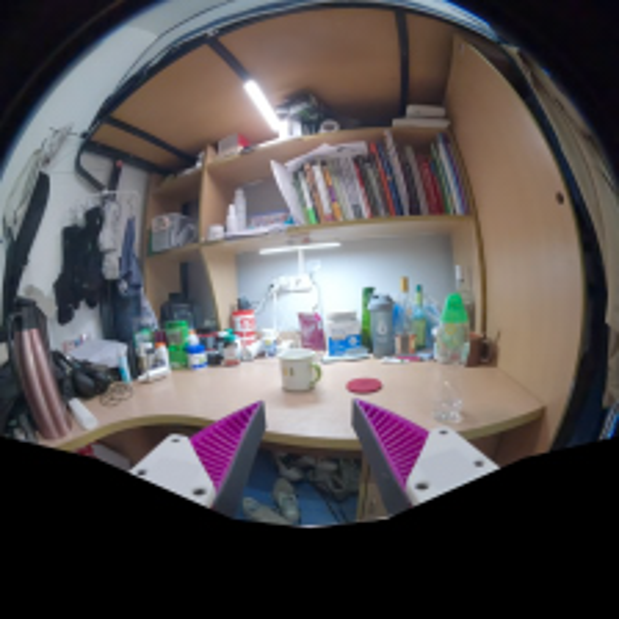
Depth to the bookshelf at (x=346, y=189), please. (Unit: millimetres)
749 mm.
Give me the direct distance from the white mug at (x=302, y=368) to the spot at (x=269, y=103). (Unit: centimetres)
87.0 cm.
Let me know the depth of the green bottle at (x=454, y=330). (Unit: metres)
0.352 m.
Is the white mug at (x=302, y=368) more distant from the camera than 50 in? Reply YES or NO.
NO.
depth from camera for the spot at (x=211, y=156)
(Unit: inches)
32.4 in.
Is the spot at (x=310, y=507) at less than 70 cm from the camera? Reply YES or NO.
NO.
